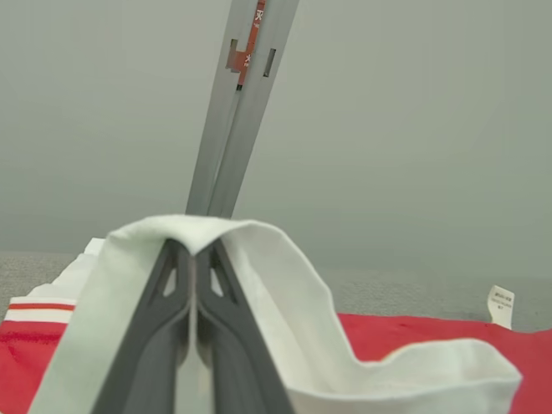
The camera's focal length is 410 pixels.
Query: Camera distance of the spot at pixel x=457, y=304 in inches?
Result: 15.2
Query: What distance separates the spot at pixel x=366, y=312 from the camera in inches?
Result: 12.9
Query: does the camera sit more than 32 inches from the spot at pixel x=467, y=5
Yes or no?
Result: No.
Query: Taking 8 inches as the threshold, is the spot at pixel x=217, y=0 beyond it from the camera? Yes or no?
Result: Yes.
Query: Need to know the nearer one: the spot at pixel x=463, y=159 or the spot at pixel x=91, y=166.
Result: spot at pixel x=91, y=166
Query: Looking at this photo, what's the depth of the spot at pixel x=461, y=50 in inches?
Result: 24.4
